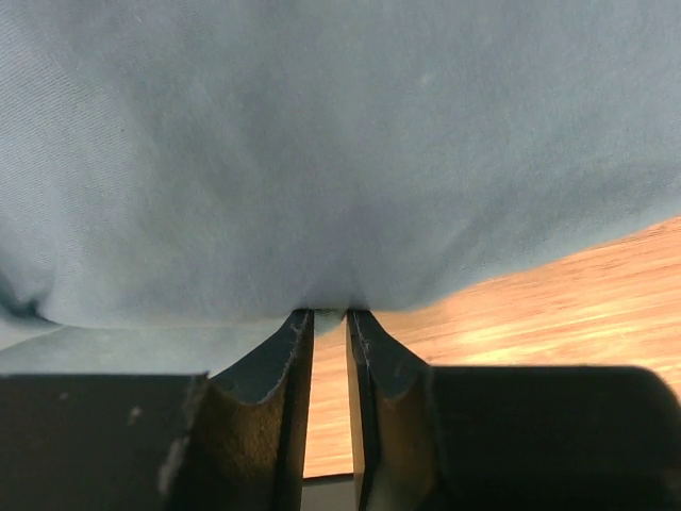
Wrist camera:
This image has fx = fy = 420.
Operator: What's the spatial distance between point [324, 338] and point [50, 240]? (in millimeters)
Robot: 100 millimeters
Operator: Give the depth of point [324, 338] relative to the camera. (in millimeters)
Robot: 159 millimeters
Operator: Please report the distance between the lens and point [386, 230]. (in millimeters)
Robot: 132 millimeters
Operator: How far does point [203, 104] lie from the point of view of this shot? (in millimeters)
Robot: 120 millimeters
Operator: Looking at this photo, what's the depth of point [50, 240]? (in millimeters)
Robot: 137 millimeters
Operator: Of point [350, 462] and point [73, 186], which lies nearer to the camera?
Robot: Point [73, 186]
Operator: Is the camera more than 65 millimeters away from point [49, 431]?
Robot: No
